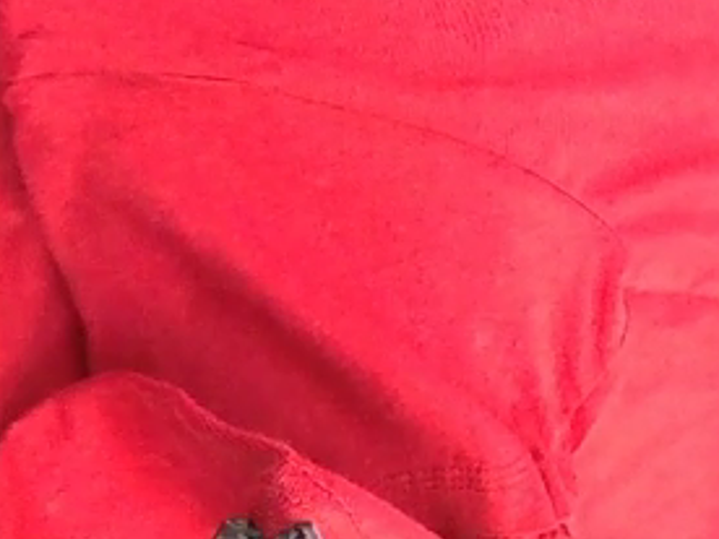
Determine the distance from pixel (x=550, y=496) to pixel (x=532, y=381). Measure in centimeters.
about 3.8 cm
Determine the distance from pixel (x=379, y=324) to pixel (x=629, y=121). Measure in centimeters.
about 10.6 cm
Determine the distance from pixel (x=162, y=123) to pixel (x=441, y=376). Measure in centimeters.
about 11.7 cm
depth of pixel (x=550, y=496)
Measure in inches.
about 13.0 in
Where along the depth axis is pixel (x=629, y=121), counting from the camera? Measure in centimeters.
about 32.7 cm
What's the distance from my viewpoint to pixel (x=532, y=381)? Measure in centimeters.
about 33.6 cm
